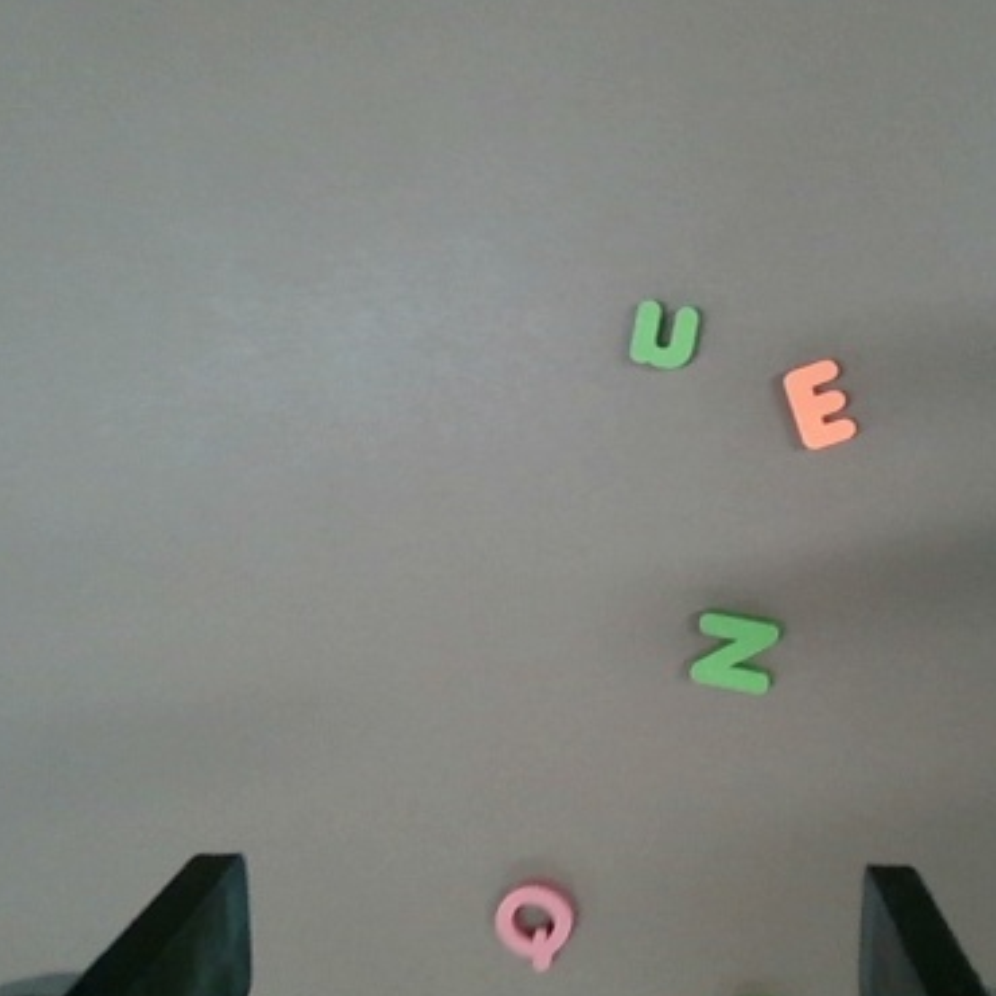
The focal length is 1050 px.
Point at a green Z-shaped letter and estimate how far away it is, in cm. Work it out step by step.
Pixel: (749, 636)
Edges: (729, 687), (741, 618)
Span in the image = √((741 - 729)² + (687 - 618)²) = 70 px
Actual span ≈ 2.9 cm
Distance from the camera = focal length × actual span / span in the image = 1050 × 2.9 / 70 = 43.5 cm
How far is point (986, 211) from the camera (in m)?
0.390
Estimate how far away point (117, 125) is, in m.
0.409
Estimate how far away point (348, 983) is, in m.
0.464
